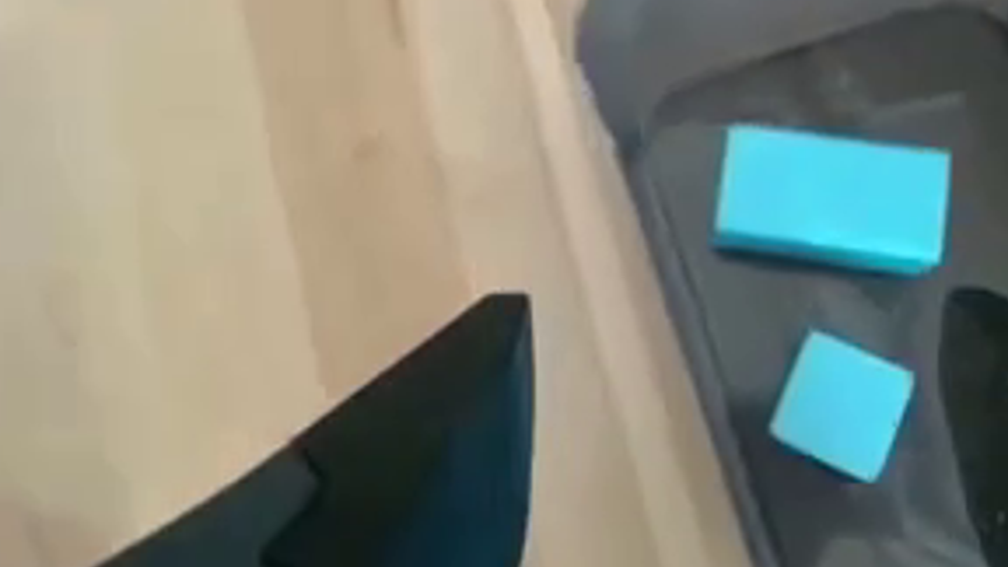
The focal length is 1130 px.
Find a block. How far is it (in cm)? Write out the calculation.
Location: (834, 201)
Opposite edges: (723, 186), (945, 216)
Size in pixels = √((945 − 723)² + (216 − 186)²) = 224 px
True size ≈ 6.0 cm
Distance from the camera = focal length × true size ÷ size in pixels = 1130 × 6.0 ÷ 224 = 30.3 cm
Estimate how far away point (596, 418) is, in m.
0.328
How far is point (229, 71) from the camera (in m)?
0.363
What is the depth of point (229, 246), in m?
0.348
